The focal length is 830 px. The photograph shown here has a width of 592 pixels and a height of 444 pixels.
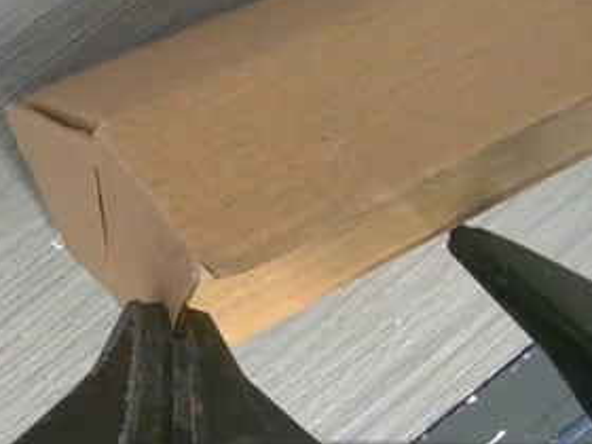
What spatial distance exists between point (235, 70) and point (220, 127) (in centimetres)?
2.6

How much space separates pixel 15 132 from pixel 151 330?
12.9cm

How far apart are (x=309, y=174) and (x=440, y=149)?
0.021m

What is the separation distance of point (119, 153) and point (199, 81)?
3.1cm

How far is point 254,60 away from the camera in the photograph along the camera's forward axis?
16.9 centimetres

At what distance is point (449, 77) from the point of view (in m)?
0.153

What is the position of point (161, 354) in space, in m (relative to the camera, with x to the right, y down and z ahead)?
(-0.018, 0.018, 0.112)

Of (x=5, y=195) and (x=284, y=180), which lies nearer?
(x=284, y=180)

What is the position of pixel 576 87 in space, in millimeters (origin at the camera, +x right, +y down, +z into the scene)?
(47, -23, 147)

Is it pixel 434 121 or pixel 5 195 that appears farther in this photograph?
pixel 5 195

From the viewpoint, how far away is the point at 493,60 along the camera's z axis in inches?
6.15

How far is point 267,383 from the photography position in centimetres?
31.9

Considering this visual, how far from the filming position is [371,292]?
32.6 centimetres

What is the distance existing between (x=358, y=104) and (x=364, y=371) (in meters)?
0.209

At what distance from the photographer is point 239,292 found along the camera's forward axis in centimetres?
16.6

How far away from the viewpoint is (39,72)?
0.239 m

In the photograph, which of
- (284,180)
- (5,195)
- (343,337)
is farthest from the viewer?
(343,337)

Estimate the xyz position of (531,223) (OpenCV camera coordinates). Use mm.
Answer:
(94, 0, 352)

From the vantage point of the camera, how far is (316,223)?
0.412 ft

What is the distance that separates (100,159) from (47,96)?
6.6cm

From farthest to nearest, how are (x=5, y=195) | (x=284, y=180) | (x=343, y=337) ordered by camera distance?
1. (x=343, y=337)
2. (x=5, y=195)
3. (x=284, y=180)

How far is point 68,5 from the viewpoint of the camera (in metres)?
0.236
